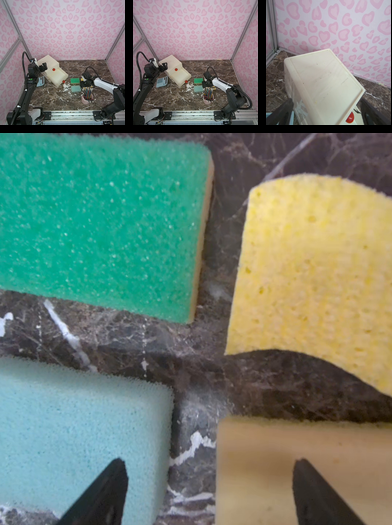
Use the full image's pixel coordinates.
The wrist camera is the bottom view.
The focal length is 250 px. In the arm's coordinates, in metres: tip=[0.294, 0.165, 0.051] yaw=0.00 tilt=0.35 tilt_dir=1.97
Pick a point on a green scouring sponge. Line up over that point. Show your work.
Green scouring sponge: at (86, 222)
Where the gripper would land: (213, 451)
Gap right in the image ≈ -0.059 m
Gap up in the image ≈ 0.094 m
Image right, in the arm's axes = (cos(yaw), sin(yaw)) = (cos(0.00), sin(0.00)) = (1.000, 0.000)
Image up, in the arm's axes = (-sin(yaw), cos(yaw)) = (0.000, 1.000)
Move = gap right · image right + gap up · image up = -0.059 · (1.000, 0.000) + 0.094 · (0.000, 1.000) = (-0.059, 0.094) m
Target = tip + move = (0.294, 0.165) + (-0.059, 0.094) = (0.235, 0.259) m
Length of the move = √((-0.059)² + 0.094²) = 0.111 m
Lined up to begin with (within 0.02 m)? 0.111 ≥ 0.02, so no
